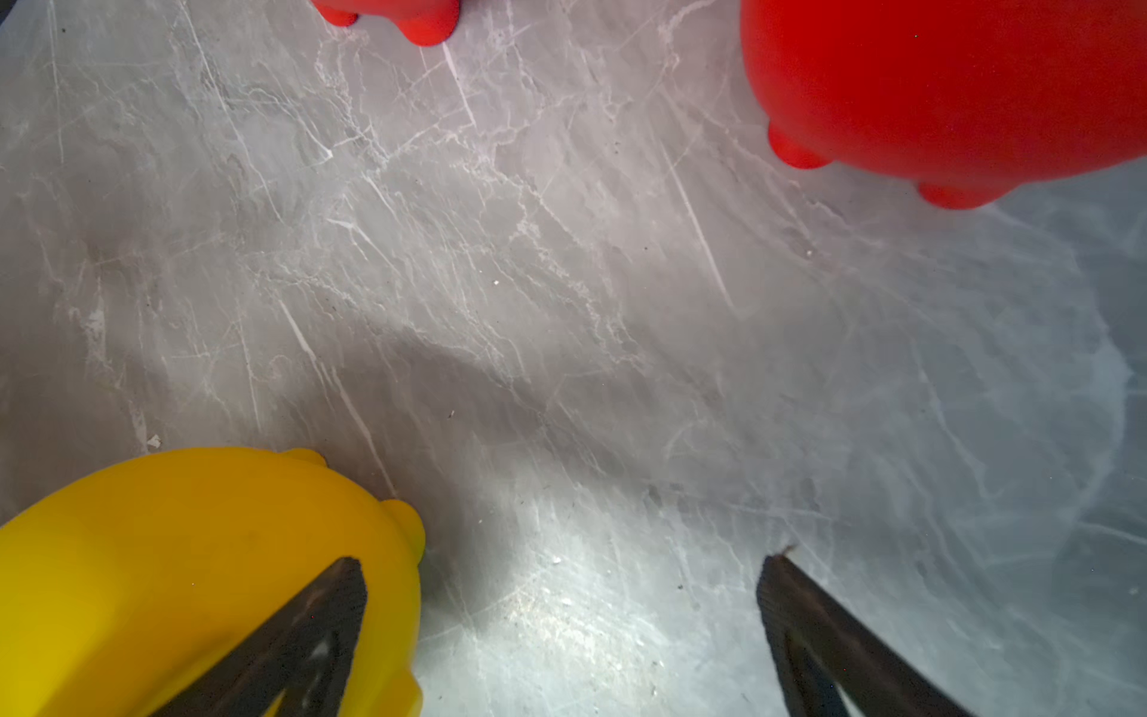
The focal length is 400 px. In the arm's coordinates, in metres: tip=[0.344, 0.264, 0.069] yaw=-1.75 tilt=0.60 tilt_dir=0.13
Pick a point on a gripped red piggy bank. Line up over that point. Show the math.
Gripped red piggy bank: at (974, 98)
Where the gripper would land: (593, 512)
Error right in the image ≈ 0.084 m
Error up in the image ≈ 0.095 m
Image right, in the arm's axes = (cos(yaw), sin(yaw)) = (cos(-1.75), sin(-1.75)) = (-0.178, -0.984)
Image up, in the arm's axes = (-sin(yaw), cos(yaw)) = (0.984, -0.178)
Move = error right * image right + error up * image up = 0.084 * (-0.178, -0.984) + 0.095 * (0.984, -0.178) = (0.079, -0.100) m
Target = tip + move = (0.344, 0.264) + (0.079, -0.100) = (0.423, 0.164) m
Distance to move = sqrt(0.079^2 + (-0.100)^2) = 0.127 m
Lined up already (within 0.02 m)? 0.127 >= 0.02, so no
